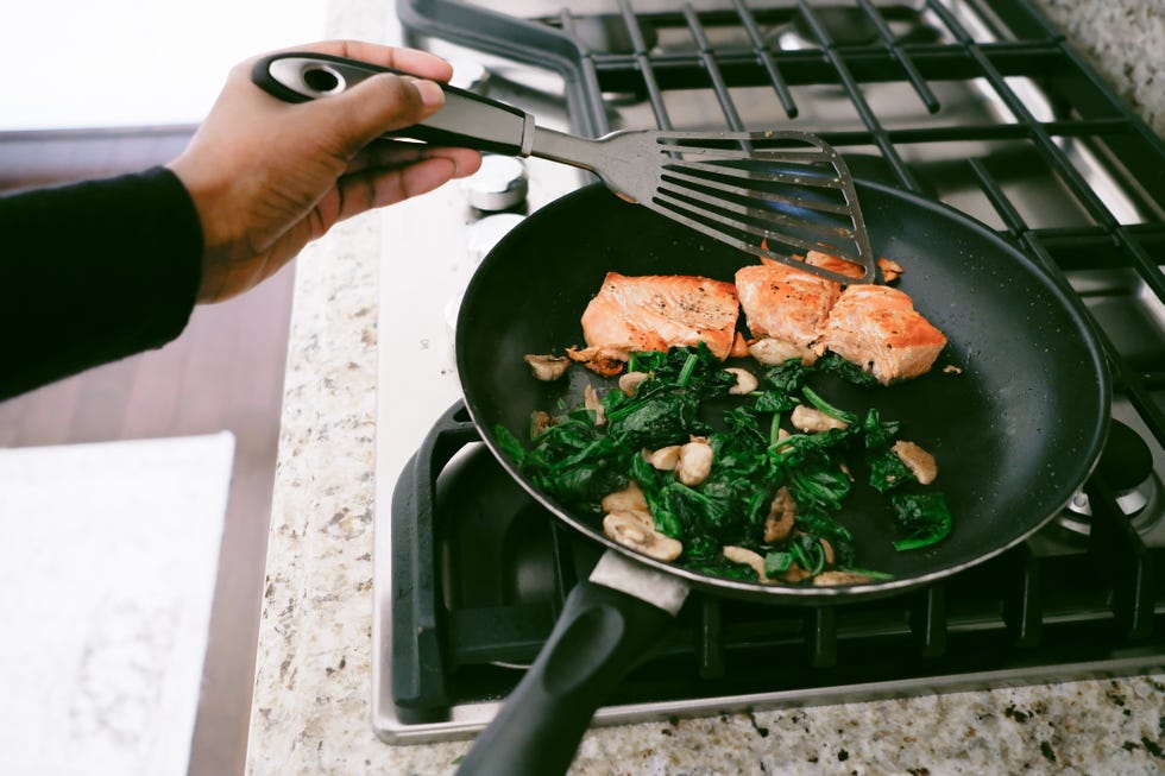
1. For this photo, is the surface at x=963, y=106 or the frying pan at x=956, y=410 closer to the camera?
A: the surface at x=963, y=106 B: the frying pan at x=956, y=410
B
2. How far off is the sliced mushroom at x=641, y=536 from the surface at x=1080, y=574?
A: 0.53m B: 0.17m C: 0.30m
B
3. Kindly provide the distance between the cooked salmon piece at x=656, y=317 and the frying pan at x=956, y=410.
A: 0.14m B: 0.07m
A
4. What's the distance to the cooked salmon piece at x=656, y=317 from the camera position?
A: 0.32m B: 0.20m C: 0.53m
C
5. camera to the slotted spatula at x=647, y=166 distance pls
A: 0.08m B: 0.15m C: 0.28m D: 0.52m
D
